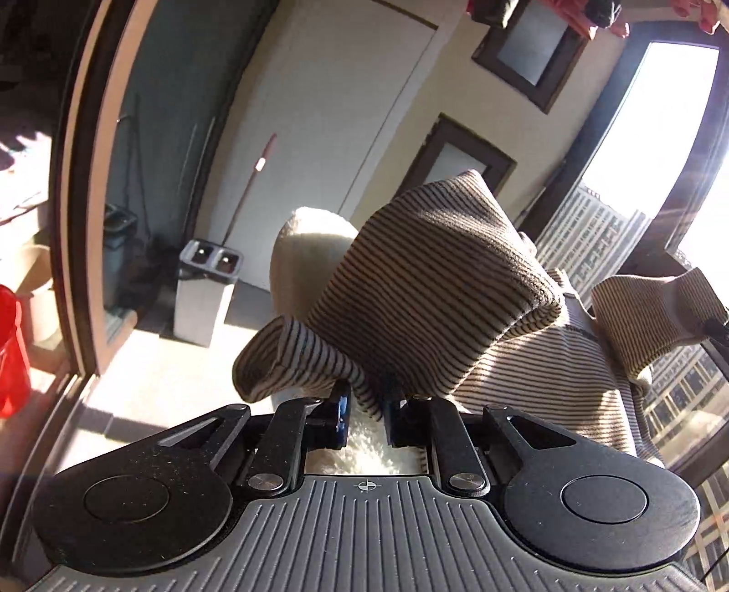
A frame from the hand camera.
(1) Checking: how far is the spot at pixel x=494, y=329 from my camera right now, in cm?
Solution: The depth is 12.4 cm.
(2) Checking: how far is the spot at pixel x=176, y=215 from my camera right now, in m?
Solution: I'd estimate 1.336 m.
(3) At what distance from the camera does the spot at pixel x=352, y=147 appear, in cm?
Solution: Depth: 137.1 cm.
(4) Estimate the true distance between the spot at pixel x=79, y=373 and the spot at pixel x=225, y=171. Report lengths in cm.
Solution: I'd say 105.4 cm.
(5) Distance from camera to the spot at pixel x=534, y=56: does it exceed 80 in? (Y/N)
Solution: N.
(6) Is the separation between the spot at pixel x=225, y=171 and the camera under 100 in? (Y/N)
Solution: Y.
